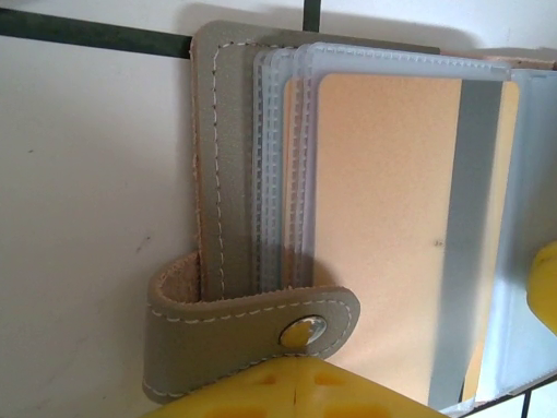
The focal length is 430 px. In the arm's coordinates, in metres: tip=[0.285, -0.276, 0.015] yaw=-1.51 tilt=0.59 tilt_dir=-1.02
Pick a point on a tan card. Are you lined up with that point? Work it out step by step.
Tan card: at (378, 207)
Where the gripper would land: (279, 363)
Error right in the picture ≈ 0.016 m
Error up in the picture ≈ 0.036 m
Picture right, in the arm's axes = (cos(yaw), sin(yaw)) = (cos(-1.51), sin(-1.51)) = (0.061, -0.998)
Picture up, in the arm's axes = (-sin(yaw), cos(yaw)) = (0.998, 0.061)
Move = error right × picture right + error up × picture up = 0.016 × (0.061, -0.998) + 0.036 × (0.998, 0.061) = (0.037, -0.014) m
New position = tip + move = (0.285, -0.276) + (0.037, -0.014) = (0.322, -0.290) m
Distance to move = √(0.037² + (-0.014)²) = 0.040 m
Lined up (within 0.02 m)? 0.040 ≥ 0.02, so no
